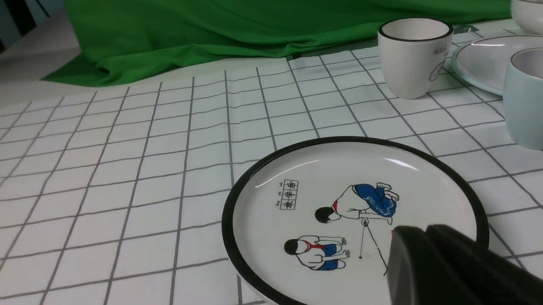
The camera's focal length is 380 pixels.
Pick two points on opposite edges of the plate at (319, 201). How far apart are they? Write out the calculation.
Physical span ≈ 18.7 cm
Edges: (222, 220), (487, 220)
Span in pixels = 487 - 222 = 265 px
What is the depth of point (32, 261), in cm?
30.4
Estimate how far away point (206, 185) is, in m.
0.358
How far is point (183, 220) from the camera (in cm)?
32.3
